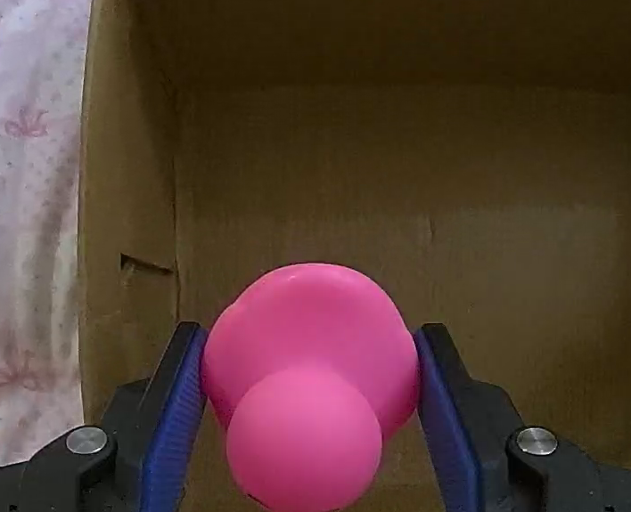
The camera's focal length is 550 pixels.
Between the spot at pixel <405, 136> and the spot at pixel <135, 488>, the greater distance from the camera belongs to the spot at pixel <405, 136>.
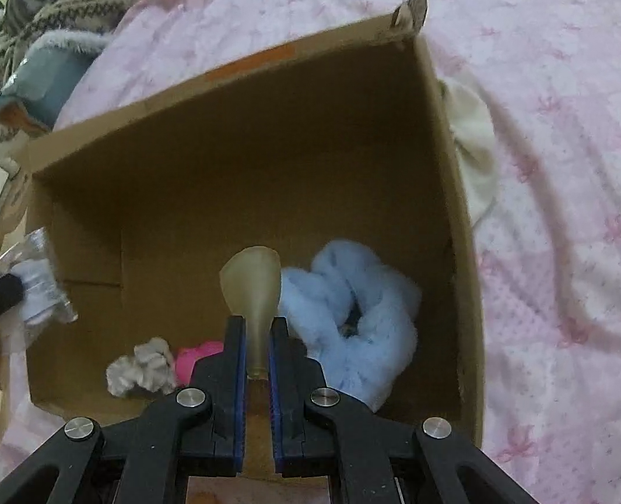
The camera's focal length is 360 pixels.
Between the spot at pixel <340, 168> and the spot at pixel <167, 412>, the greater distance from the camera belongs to the spot at pixel <340, 168>.
